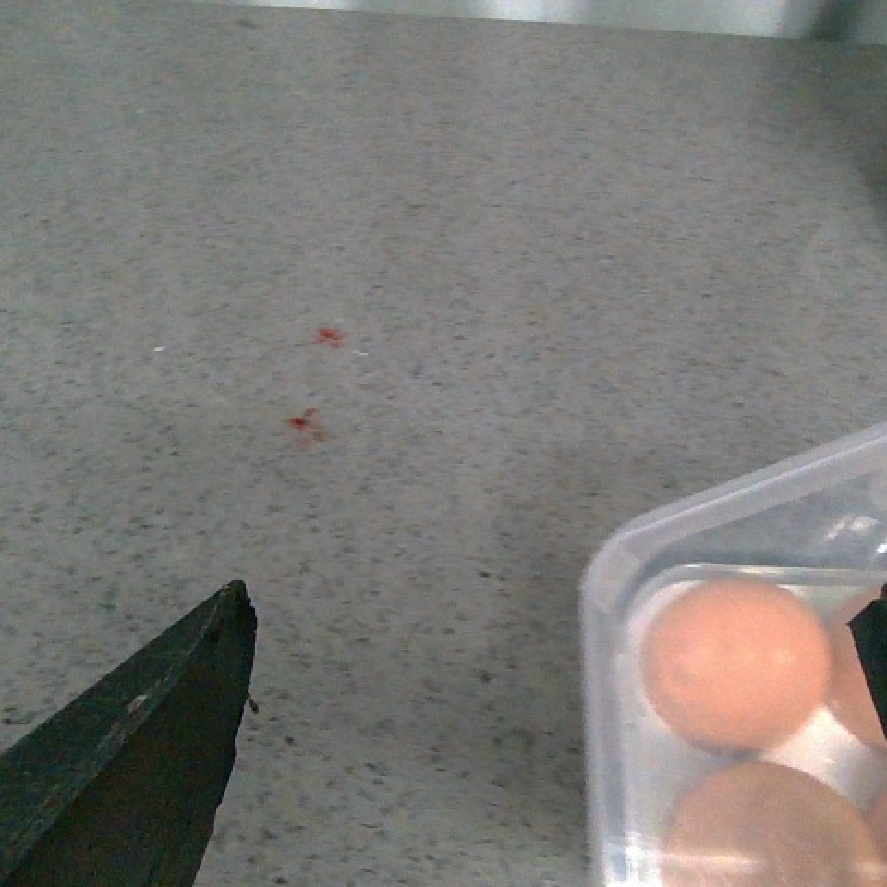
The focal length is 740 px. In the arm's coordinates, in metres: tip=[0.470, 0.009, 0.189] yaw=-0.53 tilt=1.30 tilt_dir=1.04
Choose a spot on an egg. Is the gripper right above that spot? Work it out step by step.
Egg: at (734, 655)
Where the gripper would land: (510, 870)
Error right in the picture ≈ 0.052 m
Error up in the picture ≈ 0.034 m
Picture right, in the arm's axes = (cos(yaw), sin(yaw)) = (cos(-0.53), sin(-0.53)) = (0.863, -0.506)
Picture up, in the arm's axes = (-sin(yaw), cos(yaw)) = (0.506, 0.863)
Move = error right × picture right + error up × picture up = 0.052 × (0.863, -0.506) + 0.034 × (0.506, 0.863) = (0.062, 0.003) m
Goal = tip + move = (0.470, 0.009) + (0.062, 0.003) = (0.532, 0.012) m
Distance to move = √(0.062² + 0.003²) = 0.062 m
Lined up (within 0.02 m)? 0.062 ≥ 0.02, so no
